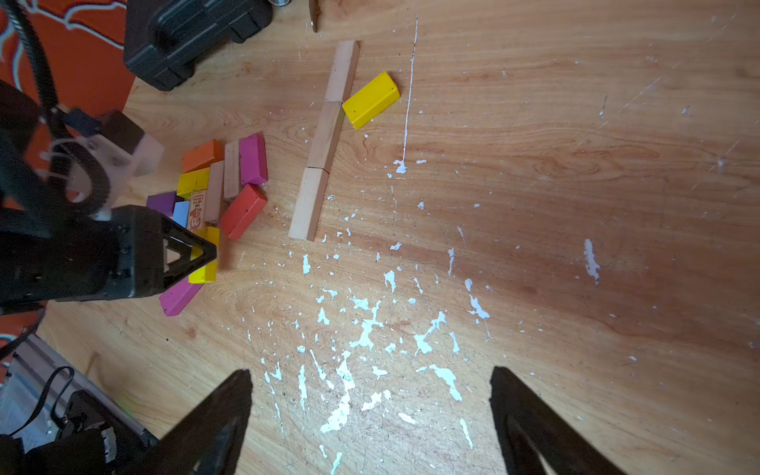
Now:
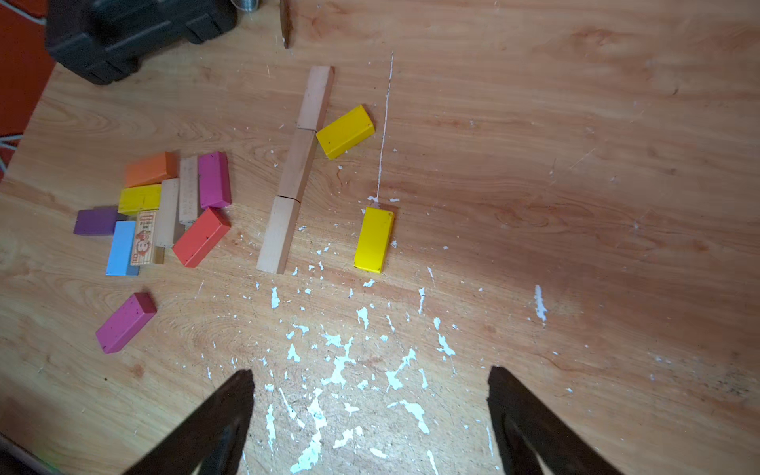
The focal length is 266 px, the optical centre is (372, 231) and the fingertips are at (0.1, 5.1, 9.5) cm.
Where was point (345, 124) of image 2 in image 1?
[370, 91]
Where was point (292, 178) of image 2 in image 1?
[320, 149]
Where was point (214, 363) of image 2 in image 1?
[253, 326]
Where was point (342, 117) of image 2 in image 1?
[366, 85]
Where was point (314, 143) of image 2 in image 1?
[341, 114]
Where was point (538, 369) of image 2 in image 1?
[591, 334]
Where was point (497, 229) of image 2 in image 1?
[536, 181]
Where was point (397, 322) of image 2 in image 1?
[425, 284]
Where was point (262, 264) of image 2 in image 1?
[293, 232]
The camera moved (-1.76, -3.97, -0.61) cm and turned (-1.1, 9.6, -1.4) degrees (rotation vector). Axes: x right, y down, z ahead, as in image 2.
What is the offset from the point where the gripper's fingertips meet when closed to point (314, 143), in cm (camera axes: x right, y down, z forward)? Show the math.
Same point in image 1: (341, 114)
Lens distortion: small, but non-square pixels can throw off triangulation
Depth: about 30.3 cm
Right of the camera: about -6.5 cm
Down from the camera: about -9.4 cm
Offset = (right, down, depth) - fingertips = (-6.5, -9.4, 30.3) - (0.1, 5.1, 9.5) = (-6.6, -14.5, 20.8) cm
Would the fingertips close on that exact spot? no
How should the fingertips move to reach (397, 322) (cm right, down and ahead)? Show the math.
Same point in image 1: (425, 284)
Lens distortion: small, but non-square pixels can throw off triangulation
Depth: about 25.5 cm
Right of the camera: about 2.5 cm
Down from the camera: about 8.1 cm
Offset = (right, down, depth) - fingertips = (2.5, 8.1, 25.5) - (0.1, 5.1, 9.5) = (2.4, 3.0, 16.0) cm
Would the fingertips close on that exact spot? no
